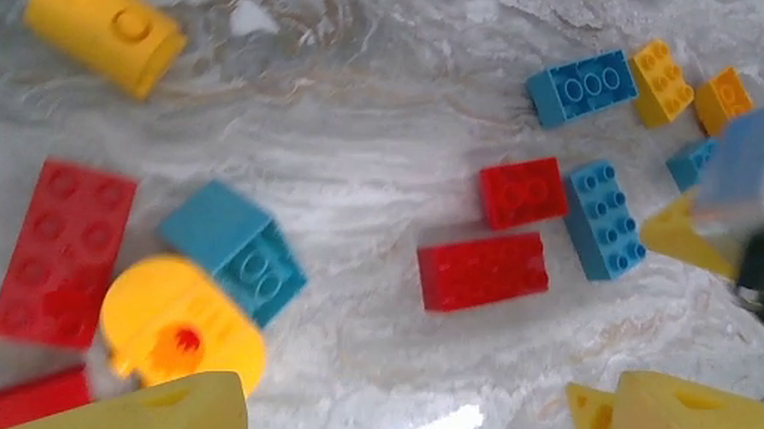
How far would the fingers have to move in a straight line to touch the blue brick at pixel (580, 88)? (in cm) 27.0 centimeters
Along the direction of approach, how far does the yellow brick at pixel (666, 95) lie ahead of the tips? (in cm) 29.0 centimeters
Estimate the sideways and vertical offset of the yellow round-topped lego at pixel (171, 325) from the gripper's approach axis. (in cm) 9.1 centimeters to the left; 6.2 centimeters down
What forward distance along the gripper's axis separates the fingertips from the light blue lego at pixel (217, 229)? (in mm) 123 millimeters
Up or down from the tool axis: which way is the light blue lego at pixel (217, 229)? down
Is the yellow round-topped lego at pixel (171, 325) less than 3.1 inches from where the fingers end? no
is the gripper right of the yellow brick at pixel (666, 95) no
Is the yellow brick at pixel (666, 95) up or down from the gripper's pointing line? down
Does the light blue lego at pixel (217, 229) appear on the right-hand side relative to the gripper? no
